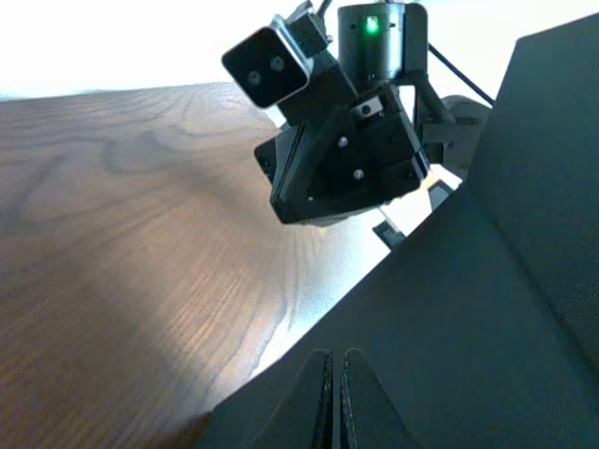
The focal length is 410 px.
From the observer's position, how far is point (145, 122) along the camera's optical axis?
54.3cm

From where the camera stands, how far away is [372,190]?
24.3 cm

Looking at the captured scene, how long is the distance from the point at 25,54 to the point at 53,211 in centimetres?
14.4

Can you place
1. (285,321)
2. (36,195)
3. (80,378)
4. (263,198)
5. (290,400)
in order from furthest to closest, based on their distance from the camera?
(263,198)
(285,321)
(36,195)
(80,378)
(290,400)

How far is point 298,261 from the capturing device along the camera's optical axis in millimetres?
610

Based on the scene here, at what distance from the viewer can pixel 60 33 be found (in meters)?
0.386

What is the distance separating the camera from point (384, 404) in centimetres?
6.5

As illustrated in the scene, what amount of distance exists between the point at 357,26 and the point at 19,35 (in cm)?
27.9

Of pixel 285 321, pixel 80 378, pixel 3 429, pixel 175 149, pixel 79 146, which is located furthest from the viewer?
pixel 175 149

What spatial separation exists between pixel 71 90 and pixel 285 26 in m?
0.333

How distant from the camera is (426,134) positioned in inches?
11.93

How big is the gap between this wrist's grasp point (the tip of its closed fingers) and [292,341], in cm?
38.9

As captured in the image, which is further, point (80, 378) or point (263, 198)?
point (263, 198)

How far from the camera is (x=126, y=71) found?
53.0 centimetres

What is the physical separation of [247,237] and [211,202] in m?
0.065

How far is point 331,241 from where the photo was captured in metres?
0.756

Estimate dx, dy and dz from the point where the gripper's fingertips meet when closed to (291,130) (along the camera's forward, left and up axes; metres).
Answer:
(0.158, 0.012, 0.092)

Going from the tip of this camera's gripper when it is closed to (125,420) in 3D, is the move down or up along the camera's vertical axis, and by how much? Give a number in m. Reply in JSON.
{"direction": "down", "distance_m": 0.098}

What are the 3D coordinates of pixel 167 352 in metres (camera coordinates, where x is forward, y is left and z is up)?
(0.342, 0.107, -0.105)

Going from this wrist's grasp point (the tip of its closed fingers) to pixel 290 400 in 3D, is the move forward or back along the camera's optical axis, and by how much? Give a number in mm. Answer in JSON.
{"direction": "back", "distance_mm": 28}

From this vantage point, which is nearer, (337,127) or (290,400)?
(290,400)

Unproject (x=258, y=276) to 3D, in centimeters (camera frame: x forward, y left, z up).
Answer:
(50.8, 4.9, -6.4)

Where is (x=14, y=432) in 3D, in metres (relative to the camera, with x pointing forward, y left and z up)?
(0.236, 0.157, -0.115)

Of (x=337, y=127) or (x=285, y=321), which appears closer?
(x=337, y=127)

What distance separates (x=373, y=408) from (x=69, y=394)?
26.9 centimetres

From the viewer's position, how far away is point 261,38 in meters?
0.235

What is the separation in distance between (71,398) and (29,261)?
105 mm
